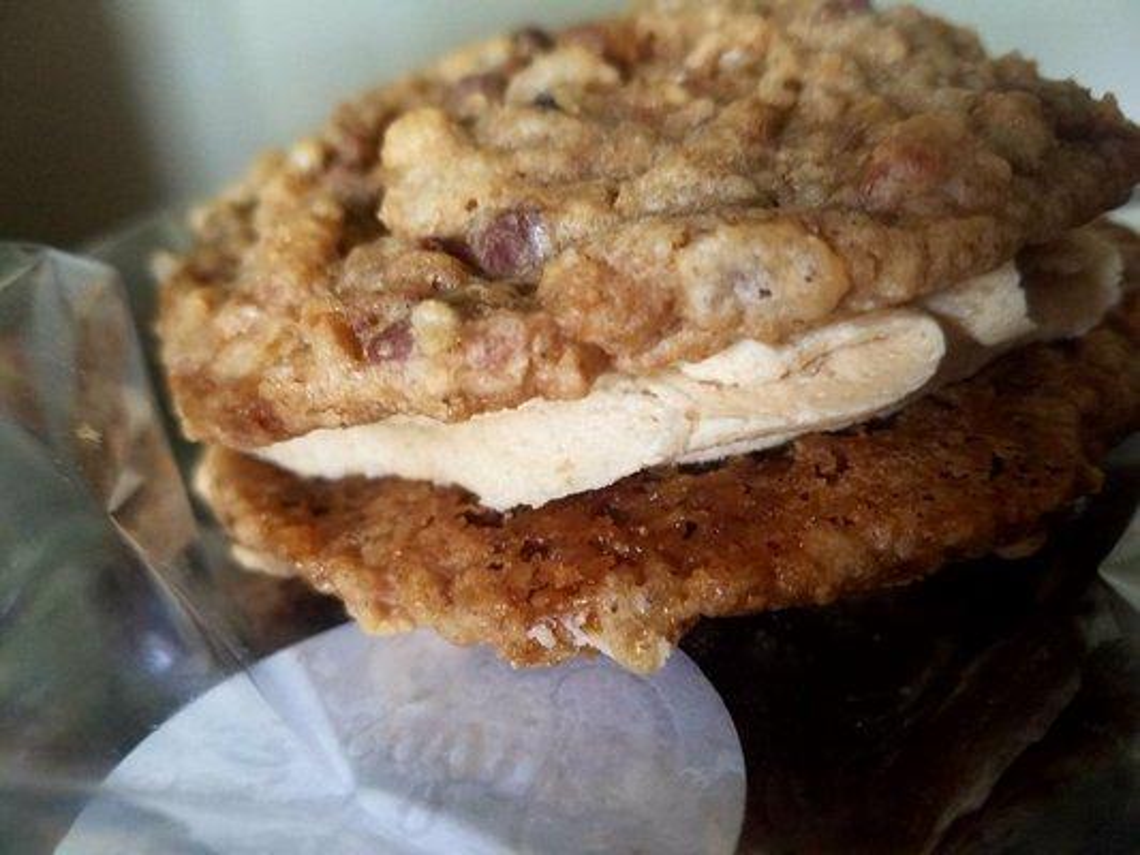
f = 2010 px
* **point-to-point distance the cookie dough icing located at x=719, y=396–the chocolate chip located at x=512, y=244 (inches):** 0.9
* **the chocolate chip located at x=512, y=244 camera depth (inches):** 7.2
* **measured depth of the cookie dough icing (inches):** 7.1
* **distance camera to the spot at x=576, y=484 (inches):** 7.4
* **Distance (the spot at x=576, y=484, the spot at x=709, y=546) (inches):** 0.6
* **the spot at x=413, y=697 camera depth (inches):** 7.9
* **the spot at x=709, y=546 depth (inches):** 7.2
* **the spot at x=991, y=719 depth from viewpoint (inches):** 7.4
